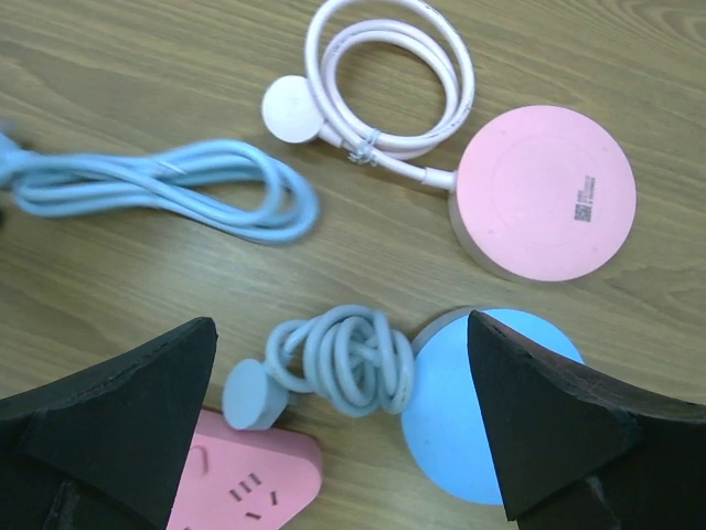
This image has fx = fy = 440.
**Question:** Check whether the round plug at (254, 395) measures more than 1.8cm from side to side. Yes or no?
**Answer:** yes

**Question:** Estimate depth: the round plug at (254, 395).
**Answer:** 22.6cm

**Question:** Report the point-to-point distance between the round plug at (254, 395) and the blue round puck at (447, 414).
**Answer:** 10.0cm

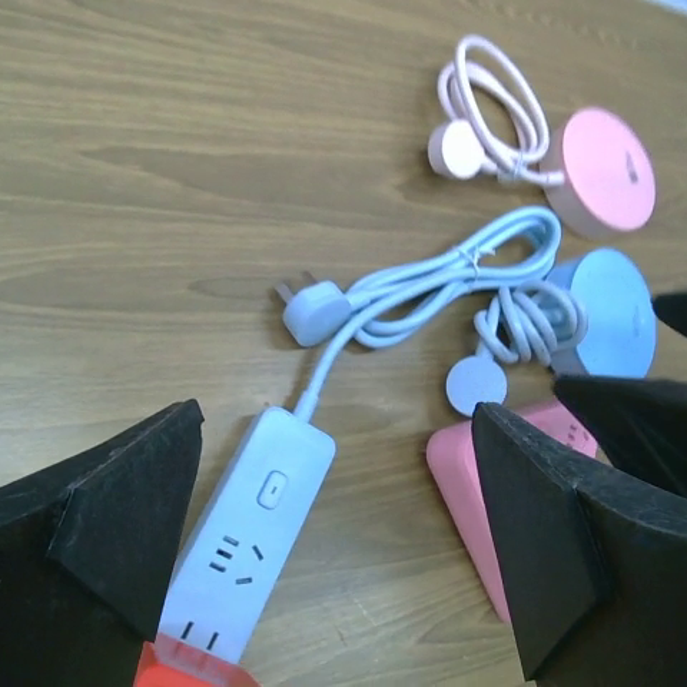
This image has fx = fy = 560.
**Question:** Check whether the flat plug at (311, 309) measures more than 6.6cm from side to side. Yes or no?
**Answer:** no

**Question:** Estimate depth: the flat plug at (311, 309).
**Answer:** 29.6cm

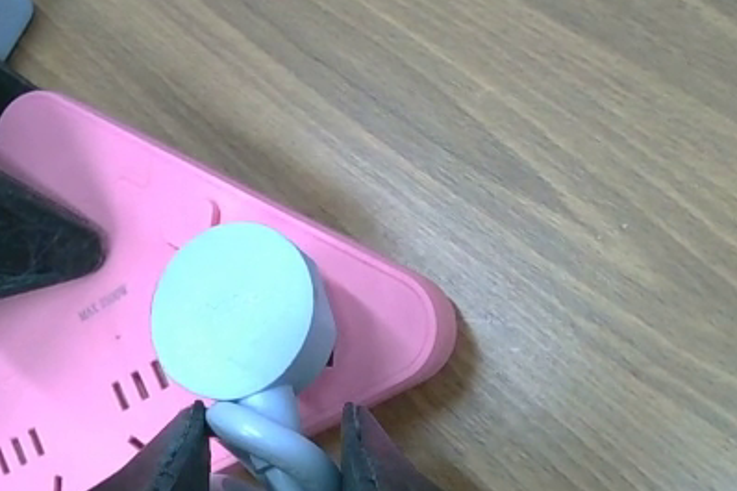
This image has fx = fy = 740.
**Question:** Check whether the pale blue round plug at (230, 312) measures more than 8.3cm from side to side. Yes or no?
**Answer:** no

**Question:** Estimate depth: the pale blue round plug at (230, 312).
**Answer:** 14.5cm

